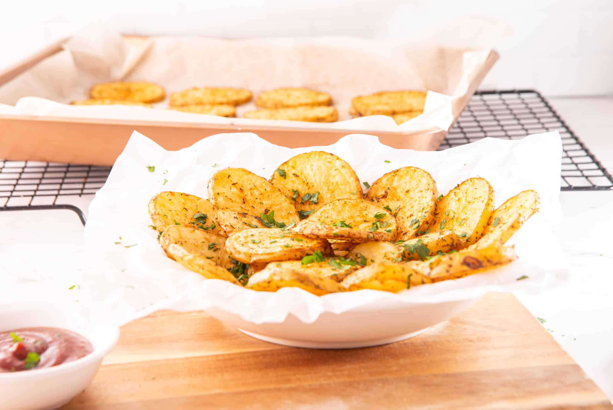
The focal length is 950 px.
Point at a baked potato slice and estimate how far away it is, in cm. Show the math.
Location: (273, 246)
Opposite edges: (225, 245), (331, 248)
Size in the image = √((331 - 225)² + (248 - 245)²) = 106 px
Real size ≈ 5.9 cm
Depth = focal length × real size / size in the image = 950 × 5.9 / 106 = 52.9 cm
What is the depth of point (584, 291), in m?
0.678
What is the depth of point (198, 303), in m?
0.493
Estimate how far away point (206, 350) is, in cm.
53.7
